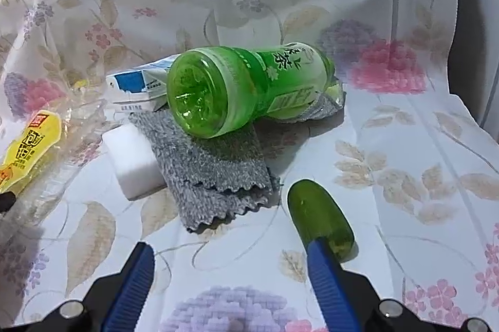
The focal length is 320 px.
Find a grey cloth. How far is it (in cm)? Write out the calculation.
Position in the image: (215, 164)
Opposite edges: (163, 176), (257, 136)
Size in pixels = sqrt((257 - 163)**2 + (176 - 136)**2) = 102 px
True size ~ 7.9 cm
Depth = focal length * true size / size in pixels = 320 * 7.9 / 102 = 24.8 cm
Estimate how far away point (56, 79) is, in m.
0.406
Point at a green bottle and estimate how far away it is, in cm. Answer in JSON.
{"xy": [246, 92], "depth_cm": 21.5}
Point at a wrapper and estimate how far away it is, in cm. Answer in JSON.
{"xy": [30, 143], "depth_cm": 30.3}
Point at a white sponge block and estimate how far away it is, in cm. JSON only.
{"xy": [138, 159], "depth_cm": 24.9}
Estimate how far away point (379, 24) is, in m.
0.314
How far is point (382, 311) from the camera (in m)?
0.072
